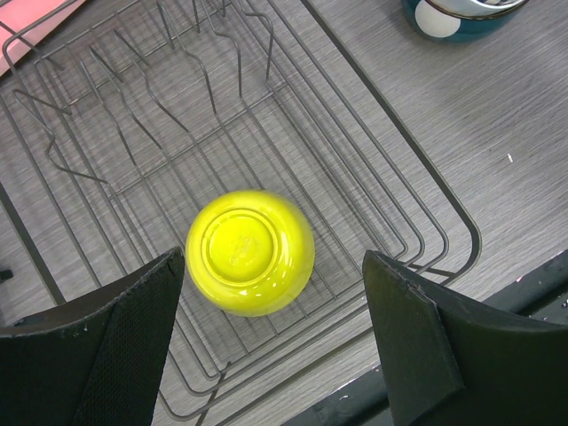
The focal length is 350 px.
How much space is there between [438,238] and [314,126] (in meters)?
0.160

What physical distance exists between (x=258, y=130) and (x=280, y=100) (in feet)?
0.119

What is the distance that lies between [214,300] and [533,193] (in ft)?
0.996

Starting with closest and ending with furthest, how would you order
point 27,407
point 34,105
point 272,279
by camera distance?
1. point 27,407
2. point 272,279
3. point 34,105

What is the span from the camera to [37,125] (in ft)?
1.214

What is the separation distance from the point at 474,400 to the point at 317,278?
0.843ft

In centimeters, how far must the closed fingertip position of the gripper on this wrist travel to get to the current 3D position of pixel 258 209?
12.2

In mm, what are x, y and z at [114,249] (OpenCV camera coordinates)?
(-169, 35, 344)

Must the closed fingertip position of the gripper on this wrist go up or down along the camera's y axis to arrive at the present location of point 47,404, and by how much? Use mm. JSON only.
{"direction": "down", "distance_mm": 17}

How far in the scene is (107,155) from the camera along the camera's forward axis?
1.177 ft

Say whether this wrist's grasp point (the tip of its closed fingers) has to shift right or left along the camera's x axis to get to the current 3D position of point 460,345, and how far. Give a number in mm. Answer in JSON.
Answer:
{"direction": "right", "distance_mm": 41}

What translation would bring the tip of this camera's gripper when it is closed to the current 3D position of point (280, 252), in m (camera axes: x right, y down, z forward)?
(0.000, 0.010, 0.111)

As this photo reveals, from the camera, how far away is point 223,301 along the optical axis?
264mm

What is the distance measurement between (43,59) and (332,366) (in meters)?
0.425

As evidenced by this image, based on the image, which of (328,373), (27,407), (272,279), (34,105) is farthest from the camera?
(34,105)

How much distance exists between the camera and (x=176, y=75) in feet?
1.198

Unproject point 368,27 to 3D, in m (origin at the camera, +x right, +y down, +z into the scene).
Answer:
(0.086, -0.193, 0.356)

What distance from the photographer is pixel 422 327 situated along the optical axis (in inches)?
3.60

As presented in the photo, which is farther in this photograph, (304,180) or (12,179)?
(12,179)

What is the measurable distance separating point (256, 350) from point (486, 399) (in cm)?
26.9

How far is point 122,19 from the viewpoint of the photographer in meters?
0.378

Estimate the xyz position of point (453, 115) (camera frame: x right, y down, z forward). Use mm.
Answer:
(164, -97, 337)

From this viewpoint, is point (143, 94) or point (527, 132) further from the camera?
point (143, 94)

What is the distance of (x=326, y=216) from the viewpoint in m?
0.333

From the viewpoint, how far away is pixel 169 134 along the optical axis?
35.7cm

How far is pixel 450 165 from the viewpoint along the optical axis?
33.1cm
